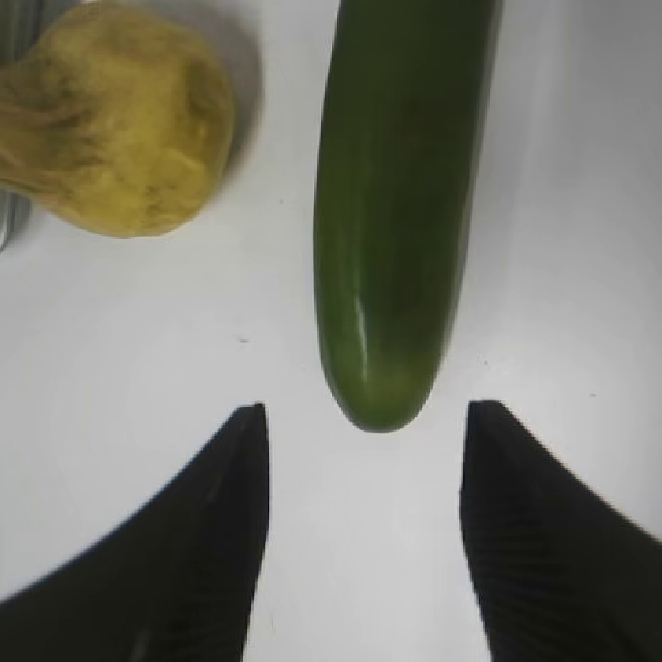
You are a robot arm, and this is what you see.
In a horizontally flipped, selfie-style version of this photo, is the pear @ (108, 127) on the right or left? Right.
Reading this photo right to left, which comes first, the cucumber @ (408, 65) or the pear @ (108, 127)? The cucumber.
